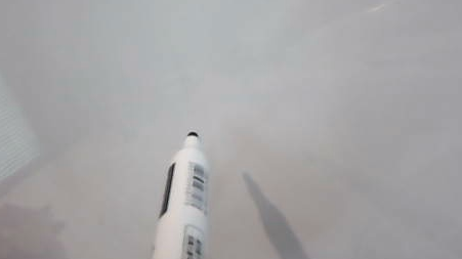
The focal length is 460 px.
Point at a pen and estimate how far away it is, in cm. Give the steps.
Location: (182, 244)
Edge pixels: (155, 242), (204, 246)
Apparent size = √((204 − 155)² + (246 − 242)²) = 49 px
Physical size ≈ 1.3 cm
Depth = focal length × physical size ÷ apparent size = 460 × 1.3 ÷ 49 = 12.2 cm
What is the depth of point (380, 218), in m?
0.20
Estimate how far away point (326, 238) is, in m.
0.22
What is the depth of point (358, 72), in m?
0.17
